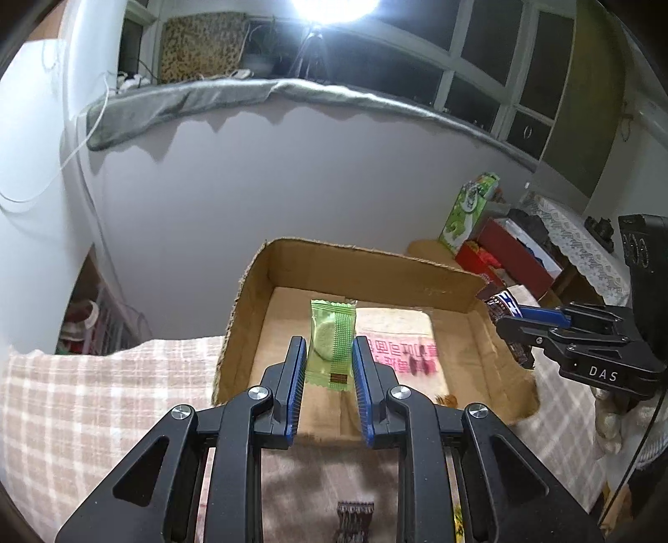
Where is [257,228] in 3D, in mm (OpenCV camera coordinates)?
(-179, -123, 615)

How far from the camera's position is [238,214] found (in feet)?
1.865

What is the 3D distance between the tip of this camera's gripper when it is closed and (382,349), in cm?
8.0

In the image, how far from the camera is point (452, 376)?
22.6 cm

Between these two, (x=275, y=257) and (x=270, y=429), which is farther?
(x=275, y=257)

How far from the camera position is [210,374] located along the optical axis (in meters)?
0.195

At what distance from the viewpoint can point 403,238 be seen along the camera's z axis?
0.839 metres

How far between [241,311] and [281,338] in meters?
0.058

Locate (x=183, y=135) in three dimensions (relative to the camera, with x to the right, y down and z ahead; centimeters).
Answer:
(-29.1, -28.3, 39.6)

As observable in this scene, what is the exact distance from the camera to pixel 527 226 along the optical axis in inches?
32.37

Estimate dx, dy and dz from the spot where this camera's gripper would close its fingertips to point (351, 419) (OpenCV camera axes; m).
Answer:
(0.016, 0.066, 0.032)

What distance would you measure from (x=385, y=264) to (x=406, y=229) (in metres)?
0.605

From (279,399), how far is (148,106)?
54.3 centimetres

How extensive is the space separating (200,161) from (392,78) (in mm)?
1217

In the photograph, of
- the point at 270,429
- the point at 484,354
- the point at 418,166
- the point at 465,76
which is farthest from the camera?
the point at 465,76

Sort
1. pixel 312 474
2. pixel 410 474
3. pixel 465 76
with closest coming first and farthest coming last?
1. pixel 410 474
2. pixel 312 474
3. pixel 465 76

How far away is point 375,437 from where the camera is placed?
2.61 inches

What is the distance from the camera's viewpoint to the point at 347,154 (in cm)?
56.1

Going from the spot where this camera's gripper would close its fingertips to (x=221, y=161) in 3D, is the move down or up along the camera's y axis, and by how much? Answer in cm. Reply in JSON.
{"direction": "up", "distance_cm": 27.9}

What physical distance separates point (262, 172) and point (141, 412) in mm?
506

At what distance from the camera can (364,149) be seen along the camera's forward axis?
0.563 meters

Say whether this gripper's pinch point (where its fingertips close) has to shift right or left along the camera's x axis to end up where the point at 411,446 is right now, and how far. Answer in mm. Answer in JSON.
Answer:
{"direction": "right", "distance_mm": 22}

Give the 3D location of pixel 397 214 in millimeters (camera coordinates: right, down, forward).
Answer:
(207, -192, 749)

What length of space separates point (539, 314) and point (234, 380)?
24.4 centimetres

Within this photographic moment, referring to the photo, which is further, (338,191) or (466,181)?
(466,181)

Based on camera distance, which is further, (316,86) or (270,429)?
(316,86)

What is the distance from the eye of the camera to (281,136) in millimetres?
477
